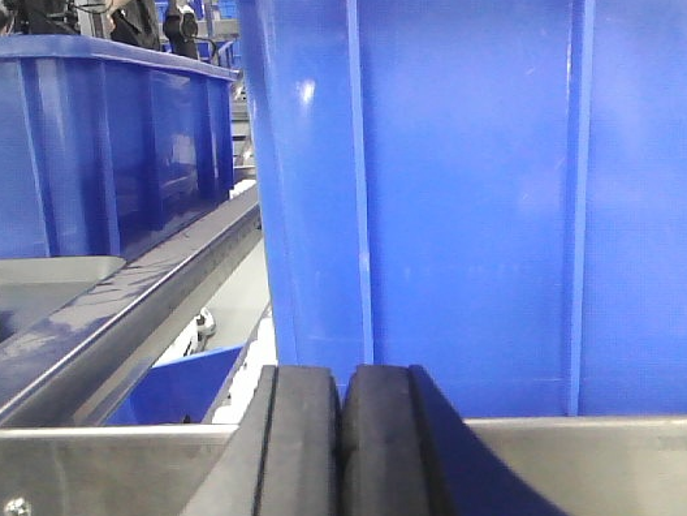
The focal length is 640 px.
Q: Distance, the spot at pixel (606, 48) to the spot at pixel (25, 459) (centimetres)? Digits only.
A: 21.9
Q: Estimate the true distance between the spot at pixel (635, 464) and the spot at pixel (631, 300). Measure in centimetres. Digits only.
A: 5.2
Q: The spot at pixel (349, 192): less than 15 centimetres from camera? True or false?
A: false
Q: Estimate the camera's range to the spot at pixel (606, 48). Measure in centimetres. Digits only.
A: 19.1
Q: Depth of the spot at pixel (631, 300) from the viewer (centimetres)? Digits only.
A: 21.5
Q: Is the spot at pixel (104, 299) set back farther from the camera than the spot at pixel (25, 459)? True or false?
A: true
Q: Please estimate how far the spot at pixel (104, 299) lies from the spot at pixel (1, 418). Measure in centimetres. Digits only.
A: 11.3
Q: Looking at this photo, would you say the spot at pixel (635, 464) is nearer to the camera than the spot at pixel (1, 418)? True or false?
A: true
